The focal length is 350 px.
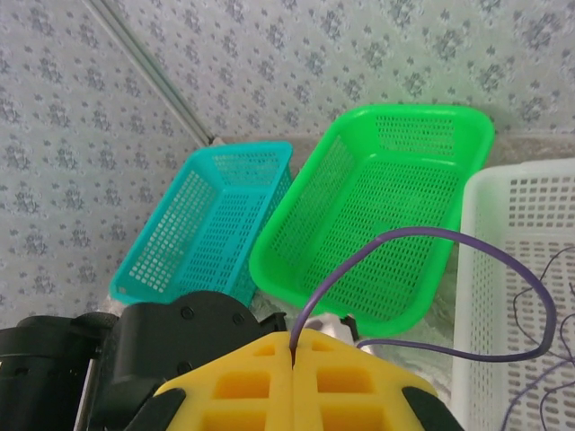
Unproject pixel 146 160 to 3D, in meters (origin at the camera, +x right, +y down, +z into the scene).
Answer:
(-0.358, -0.141, 0.883)

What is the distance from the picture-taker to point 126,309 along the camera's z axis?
162mm

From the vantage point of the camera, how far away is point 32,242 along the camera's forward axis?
0.70 m

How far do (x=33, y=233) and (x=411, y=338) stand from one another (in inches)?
28.49

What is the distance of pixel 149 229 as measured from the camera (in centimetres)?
66.9

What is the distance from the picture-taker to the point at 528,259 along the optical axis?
0.45 metres

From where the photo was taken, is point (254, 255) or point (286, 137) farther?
point (286, 137)

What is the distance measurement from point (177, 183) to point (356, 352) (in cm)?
69.4

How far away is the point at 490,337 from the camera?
1.300ft

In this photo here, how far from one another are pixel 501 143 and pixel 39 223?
0.88 m

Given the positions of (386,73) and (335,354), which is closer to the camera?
(335,354)

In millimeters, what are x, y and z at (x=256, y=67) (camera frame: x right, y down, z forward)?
(-67, -307, 725)

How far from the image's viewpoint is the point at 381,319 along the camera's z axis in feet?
1.59

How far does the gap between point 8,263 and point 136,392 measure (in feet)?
2.31

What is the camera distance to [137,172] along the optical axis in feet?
2.84

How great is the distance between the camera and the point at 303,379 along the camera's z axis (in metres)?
0.07

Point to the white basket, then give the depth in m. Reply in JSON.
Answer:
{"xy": [490, 269], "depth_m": 0.426}

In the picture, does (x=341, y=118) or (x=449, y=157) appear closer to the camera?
(x=449, y=157)

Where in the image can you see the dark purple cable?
(422,233)
